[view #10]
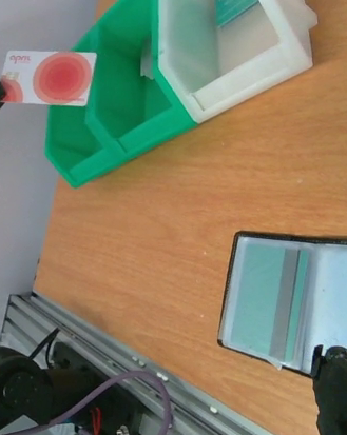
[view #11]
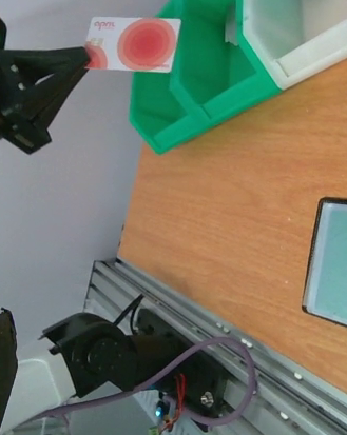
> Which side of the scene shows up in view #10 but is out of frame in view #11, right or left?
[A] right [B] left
[A] right
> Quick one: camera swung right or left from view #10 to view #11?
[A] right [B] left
[B] left
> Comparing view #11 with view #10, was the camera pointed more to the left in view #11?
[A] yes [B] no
[A] yes
